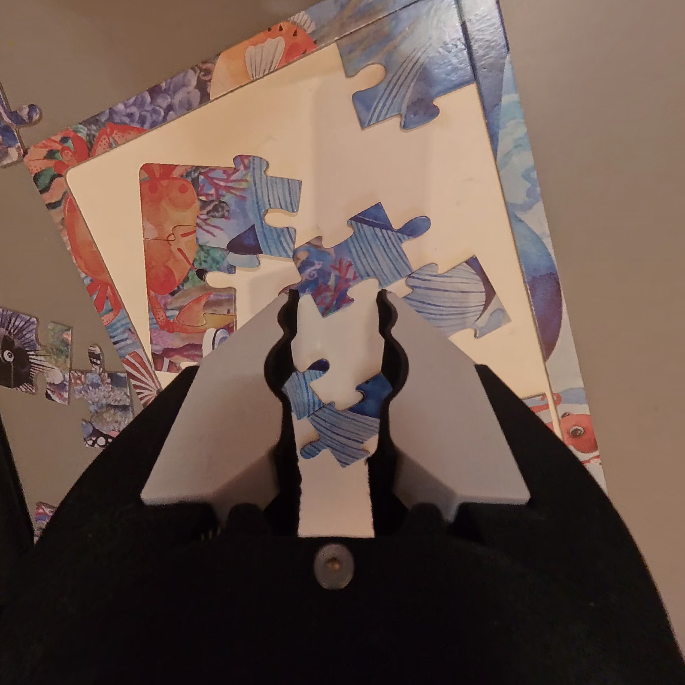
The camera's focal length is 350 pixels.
1. What's the camera's distance to the spot at pixel (x=555, y=478)?
(A) 21 cm
(B) 7 cm
(C) 12 cm
B
2. am i right that the spot at pixel (x=354, y=523) is further from camera than the spot at pixel (x=612, y=130)
(A) Yes
(B) No
A
3. Distance from camera: which is greater, the spot at pixel (x=149, y=504) or the spot at pixel (x=276, y=311)?
(A) the spot at pixel (x=149, y=504)
(B) the spot at pixel (x=276, y=311)
B
